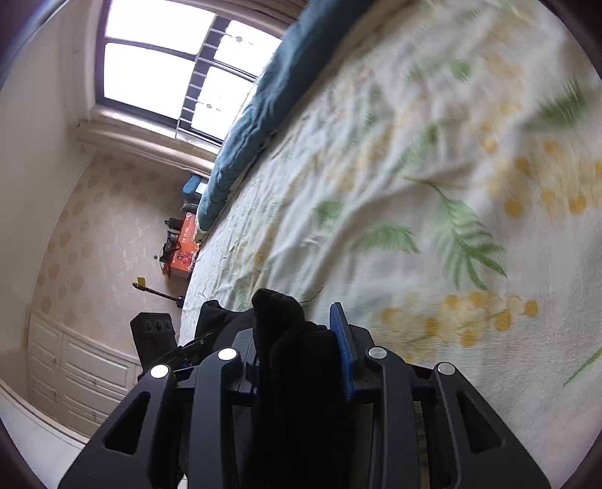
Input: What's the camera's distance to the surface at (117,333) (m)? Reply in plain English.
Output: I'd say 1.502 m.
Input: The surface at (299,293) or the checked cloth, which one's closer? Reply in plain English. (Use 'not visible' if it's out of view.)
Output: not visible
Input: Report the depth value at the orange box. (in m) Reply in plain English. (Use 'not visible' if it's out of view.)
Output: Roughly 1.759 m.
